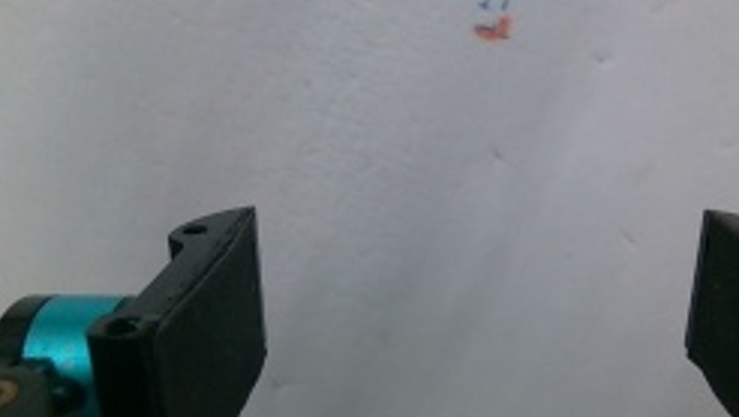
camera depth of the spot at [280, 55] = 16 cm
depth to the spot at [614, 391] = 18 cm
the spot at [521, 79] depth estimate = 16 cm
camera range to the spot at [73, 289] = 18 cm
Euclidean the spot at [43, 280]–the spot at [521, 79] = 13 cm
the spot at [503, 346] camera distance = 18 cm
